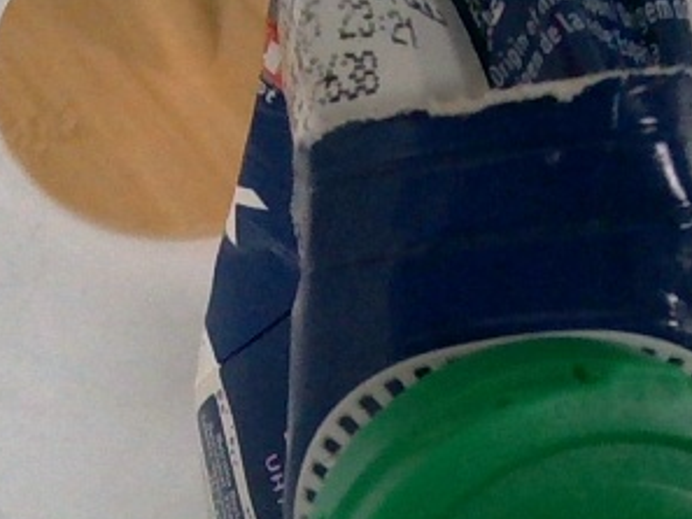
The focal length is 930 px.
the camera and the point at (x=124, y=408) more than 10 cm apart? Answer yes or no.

Yes.

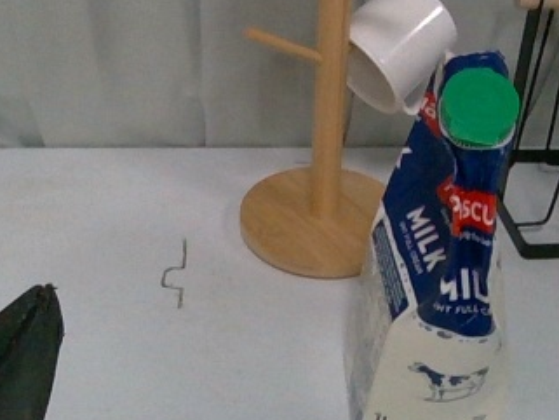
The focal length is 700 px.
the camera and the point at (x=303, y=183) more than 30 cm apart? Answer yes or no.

Yes.

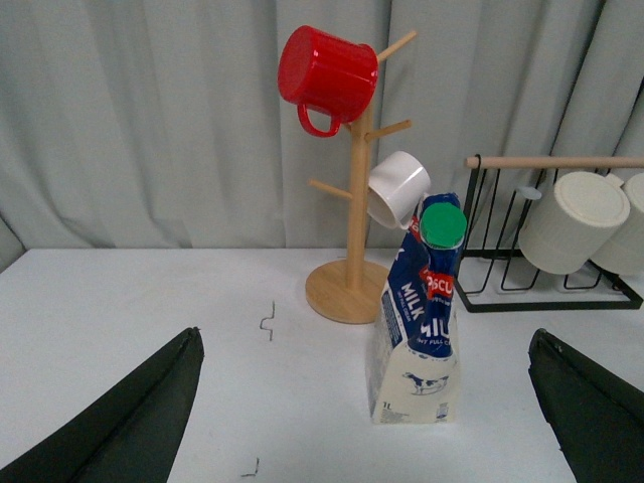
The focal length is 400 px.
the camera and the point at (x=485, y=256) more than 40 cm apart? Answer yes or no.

Yes.

